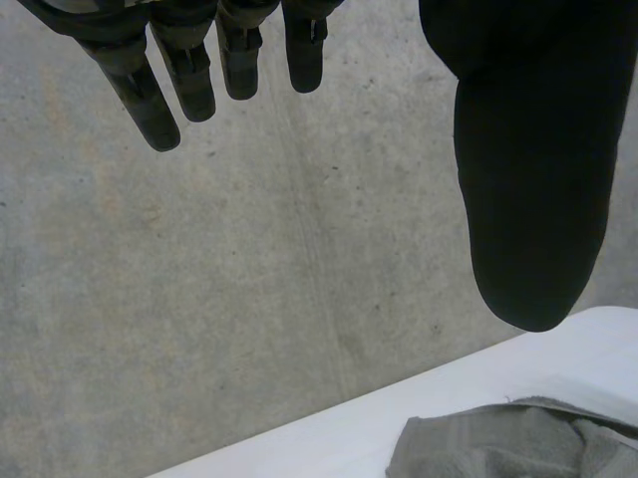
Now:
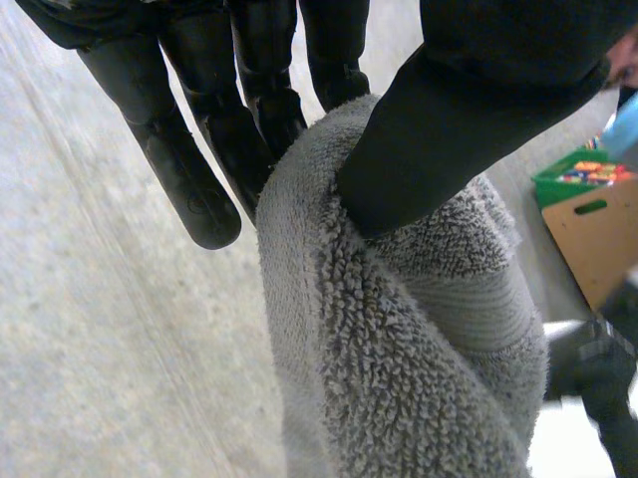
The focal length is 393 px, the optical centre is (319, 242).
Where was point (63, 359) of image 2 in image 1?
[225, 207]
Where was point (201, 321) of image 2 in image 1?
[344, 209]
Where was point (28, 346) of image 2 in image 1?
[202, 187]
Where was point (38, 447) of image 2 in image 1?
[197, 273]
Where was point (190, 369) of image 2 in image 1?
[325, 250]
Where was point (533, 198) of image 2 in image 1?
out of view
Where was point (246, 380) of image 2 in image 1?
[370, 277]
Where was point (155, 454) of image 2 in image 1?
[281, 312]
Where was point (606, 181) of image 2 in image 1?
out of view
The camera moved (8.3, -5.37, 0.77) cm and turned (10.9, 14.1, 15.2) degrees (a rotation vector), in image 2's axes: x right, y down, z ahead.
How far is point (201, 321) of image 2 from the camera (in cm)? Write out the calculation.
Same point in image 1: (344, 209)
Lens distortion: small
Without the rotation = (344, 209) rotated by (-10.9, -14.1, -15.2) degrees = (248, 291)
Parallax in x = 248 − 201 = 47 px
Pixels from centre = 248 − 319 = -71 px
Depth = (focal length × move right − pixels from centre × move ahead) / parallax = (393 × 8.3 − (-71) × 0.77) / 47 = (3261.9 − (-54.67)) / 47 = 3316.57 / 47 = 70.6 cm
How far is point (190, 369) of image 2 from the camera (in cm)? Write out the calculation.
Same point in image 1: (325, 250)
Lens distortion: small
Without the rotation = (325, 250) rotated by (-10.9, -14.1, -15.2) degrees = (239, 338)
Parallax in x = 239 − 190 = 49 px
Pixels from centre = 239 − 319 = -80 px
Depth = (focal length × move right − pixels from centre × move ahead) / parallax = (393 × 8.3 − (-80) × 0.77) / 49 = (3261.9 − (-61.6)) / 49 = 3323.5 / 49 = 67.8 cm
